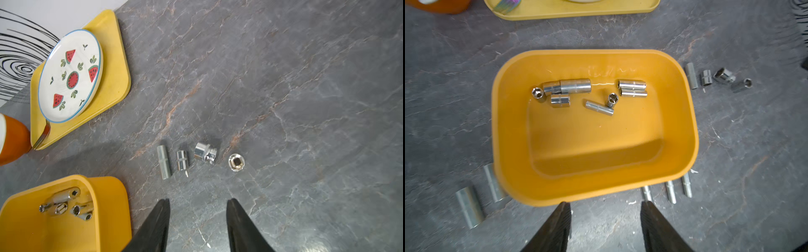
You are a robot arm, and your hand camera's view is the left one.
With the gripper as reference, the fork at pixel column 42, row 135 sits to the left.
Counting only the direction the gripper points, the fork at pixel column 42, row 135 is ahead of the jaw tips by 0.227 m.
